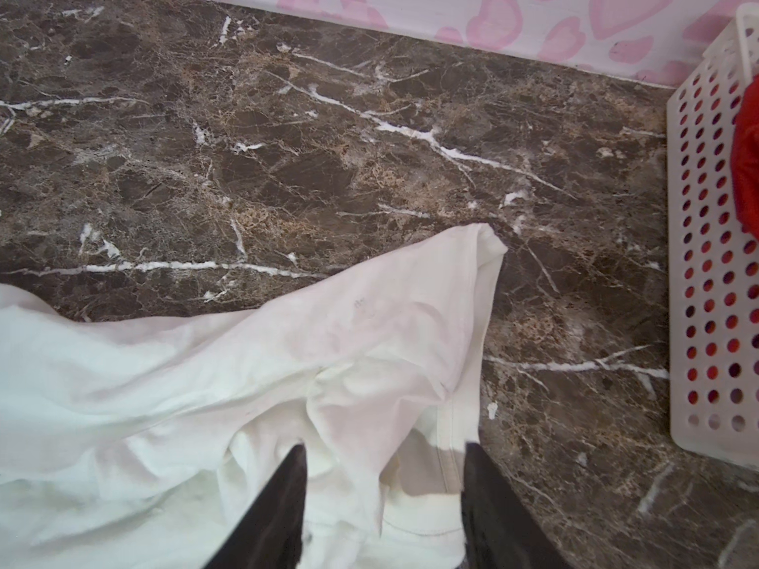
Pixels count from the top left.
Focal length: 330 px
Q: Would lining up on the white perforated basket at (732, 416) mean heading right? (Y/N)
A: Y
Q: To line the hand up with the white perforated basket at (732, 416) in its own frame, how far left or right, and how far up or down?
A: 208 mm right and 72 mm down
